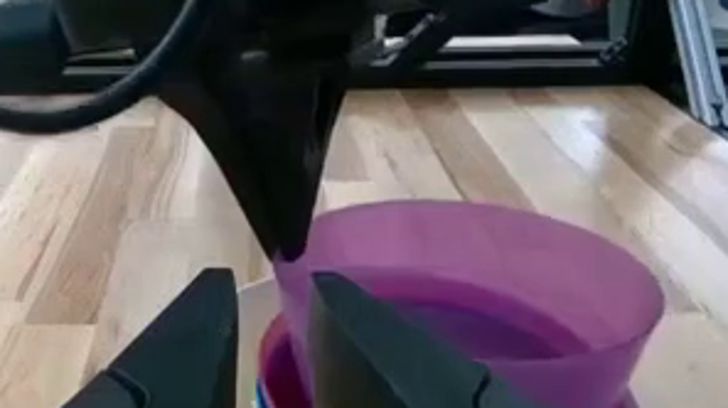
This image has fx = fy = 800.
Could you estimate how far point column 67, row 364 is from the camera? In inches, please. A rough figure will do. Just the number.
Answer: 15
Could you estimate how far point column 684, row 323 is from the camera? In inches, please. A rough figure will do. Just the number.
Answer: 18
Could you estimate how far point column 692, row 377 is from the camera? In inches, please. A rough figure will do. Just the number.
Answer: 16
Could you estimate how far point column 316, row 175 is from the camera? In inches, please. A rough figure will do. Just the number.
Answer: 11
